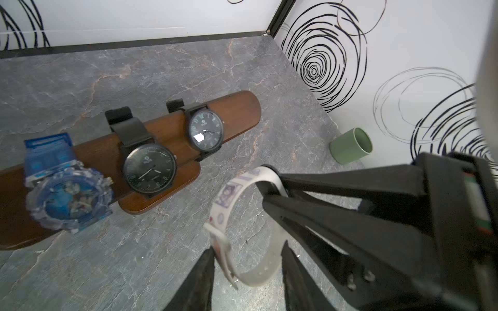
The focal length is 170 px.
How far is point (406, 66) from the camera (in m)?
0.465
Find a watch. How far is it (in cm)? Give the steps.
Location: (70, 195)
Opposite edges: (66, 133), (70, 231)
Size in the image = sqrt((70 - 66)^2 + (231 - 133)^2) = 98 px
Real size: about 6.8 cm
Distance from the camera = focal length * real size / size in the image = 170 * 6.8 / 98 = 11.8 cm
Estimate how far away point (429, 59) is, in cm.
43.2
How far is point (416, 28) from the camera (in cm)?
42.6
